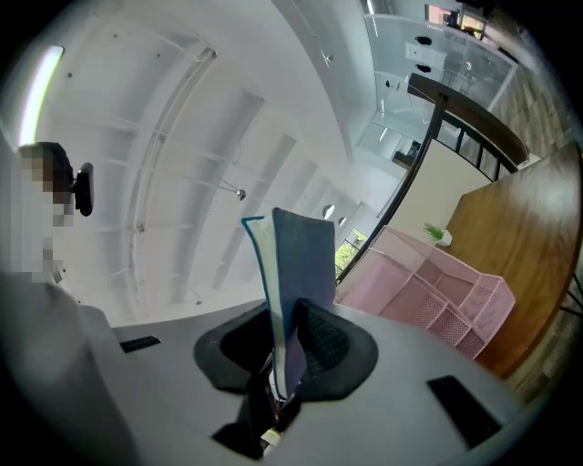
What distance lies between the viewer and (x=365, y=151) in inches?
107.63

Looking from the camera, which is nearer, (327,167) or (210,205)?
(210,205)

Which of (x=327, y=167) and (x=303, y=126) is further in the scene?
(x=327, y=167)

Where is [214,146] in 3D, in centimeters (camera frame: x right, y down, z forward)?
(-130.0, -146.6, 198.0)

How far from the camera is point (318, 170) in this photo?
4522 millimetres

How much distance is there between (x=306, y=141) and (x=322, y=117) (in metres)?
1.24

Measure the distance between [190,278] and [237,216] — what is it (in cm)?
218.4

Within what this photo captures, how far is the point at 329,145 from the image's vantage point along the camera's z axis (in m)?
2.46

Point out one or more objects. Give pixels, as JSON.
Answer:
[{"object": "small green plant", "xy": [437, 234]}, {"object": "notebook", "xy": [297, 273]}]

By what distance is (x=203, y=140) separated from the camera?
1.78 m

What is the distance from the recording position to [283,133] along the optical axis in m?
2.88

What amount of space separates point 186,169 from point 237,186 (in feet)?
3.84

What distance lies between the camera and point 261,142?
2.64m

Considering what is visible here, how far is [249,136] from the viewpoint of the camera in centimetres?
223.5

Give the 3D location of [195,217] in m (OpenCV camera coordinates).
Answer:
(-1.947, -0.282, 2.505)

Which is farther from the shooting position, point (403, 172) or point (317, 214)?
point (317, 214)

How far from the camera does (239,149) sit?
86.95 inches

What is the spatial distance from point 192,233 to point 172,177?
1.33 metres
